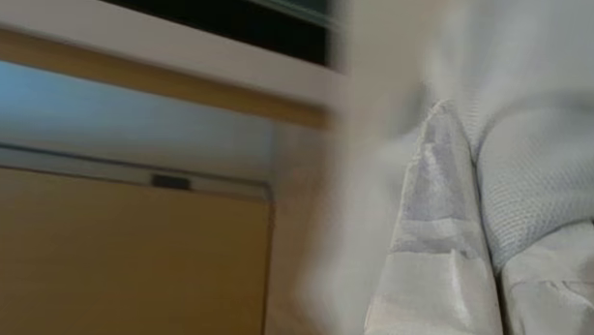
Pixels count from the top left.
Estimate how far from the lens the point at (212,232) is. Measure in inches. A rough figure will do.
70 in
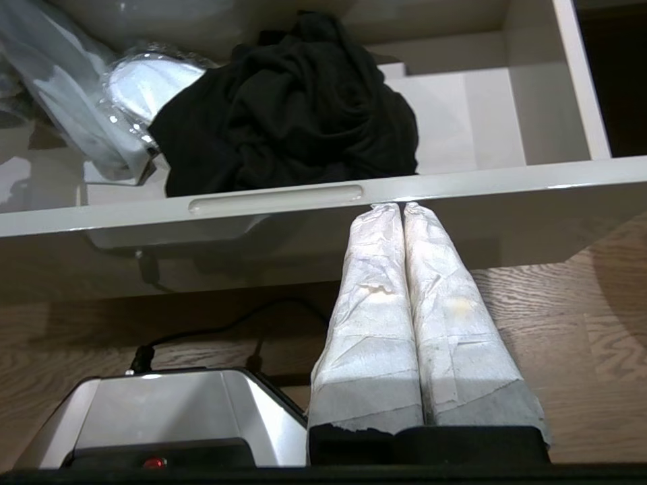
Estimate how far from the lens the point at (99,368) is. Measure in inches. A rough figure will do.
37 in
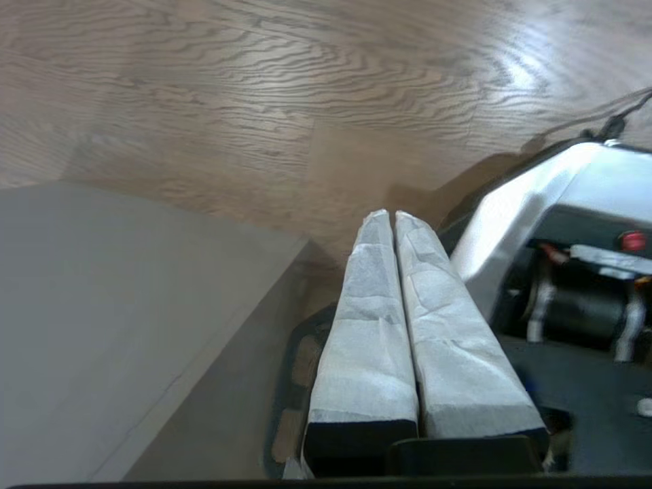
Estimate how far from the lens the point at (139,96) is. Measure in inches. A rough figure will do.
38 in
